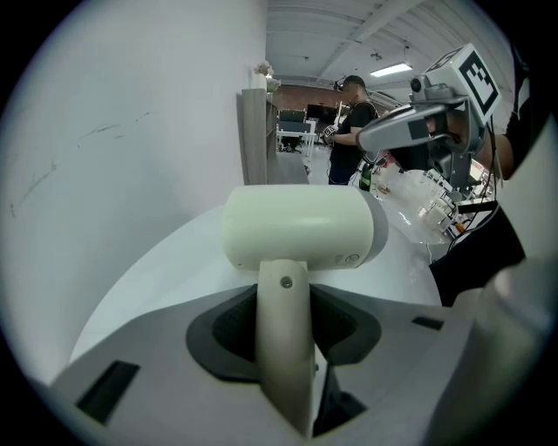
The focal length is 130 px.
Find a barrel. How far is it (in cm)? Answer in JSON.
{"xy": [301, 228], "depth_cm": 8.3}
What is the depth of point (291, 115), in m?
2.584
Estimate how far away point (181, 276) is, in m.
0.127
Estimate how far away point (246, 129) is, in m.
0.654
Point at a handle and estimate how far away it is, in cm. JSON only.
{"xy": [284, 339], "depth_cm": 6.3}
